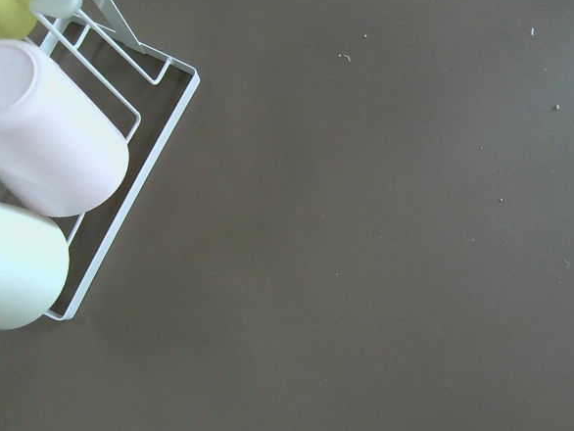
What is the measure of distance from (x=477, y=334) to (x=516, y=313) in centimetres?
3.6

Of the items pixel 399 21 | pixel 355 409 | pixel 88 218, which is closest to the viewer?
pixel 355 409

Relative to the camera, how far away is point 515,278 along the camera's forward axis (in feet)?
1.176

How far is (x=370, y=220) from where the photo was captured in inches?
14.50

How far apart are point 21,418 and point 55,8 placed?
29.5 cm

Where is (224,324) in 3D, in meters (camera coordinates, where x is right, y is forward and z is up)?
(-0.049, 0.356, -0.085)

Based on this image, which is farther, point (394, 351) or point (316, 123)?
point (316, 123)

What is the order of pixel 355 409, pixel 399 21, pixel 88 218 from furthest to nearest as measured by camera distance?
pixel 399 21
pixel 88 218
pixel 355 409

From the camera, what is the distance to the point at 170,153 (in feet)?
1.251

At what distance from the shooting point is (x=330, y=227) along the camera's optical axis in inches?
14.48

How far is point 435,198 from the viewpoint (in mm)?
371

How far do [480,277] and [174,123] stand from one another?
27.9 cm

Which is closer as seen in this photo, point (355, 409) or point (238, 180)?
point (355, 409)

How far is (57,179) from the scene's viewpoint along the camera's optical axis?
257mm

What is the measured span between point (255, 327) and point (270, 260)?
54 millimetres

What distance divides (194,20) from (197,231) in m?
0.187

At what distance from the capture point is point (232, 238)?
36.8cm

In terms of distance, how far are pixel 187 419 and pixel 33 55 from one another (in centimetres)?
26.5

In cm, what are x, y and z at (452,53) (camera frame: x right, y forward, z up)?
(14.3, 39.4, 14.0)

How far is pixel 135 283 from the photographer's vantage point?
36.2 cm

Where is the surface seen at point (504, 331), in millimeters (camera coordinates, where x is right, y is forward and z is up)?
(171, 351, -91)

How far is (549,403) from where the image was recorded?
1.119ft
